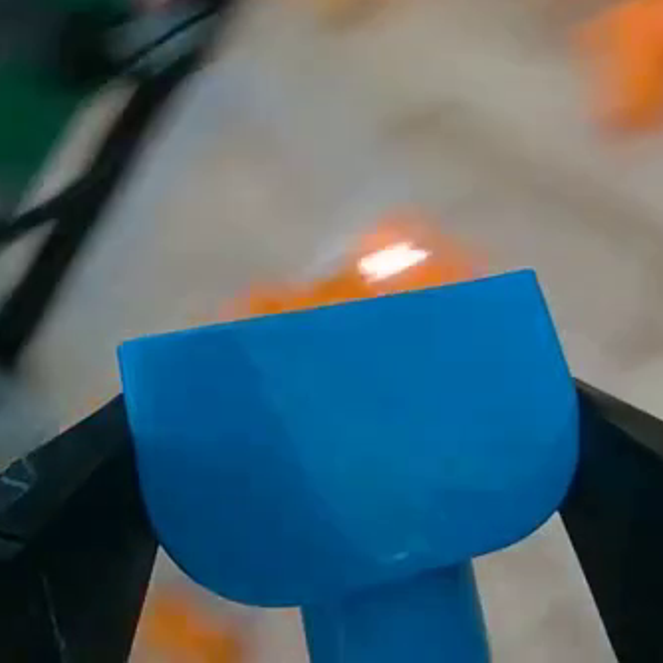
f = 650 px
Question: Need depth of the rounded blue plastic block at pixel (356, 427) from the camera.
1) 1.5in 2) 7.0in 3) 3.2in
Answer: 3) 3.2in

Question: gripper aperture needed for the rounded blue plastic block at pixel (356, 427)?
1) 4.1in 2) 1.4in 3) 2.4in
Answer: 2) 1.4in

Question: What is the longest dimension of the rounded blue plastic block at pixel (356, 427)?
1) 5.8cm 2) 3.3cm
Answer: 1) 5.8cm

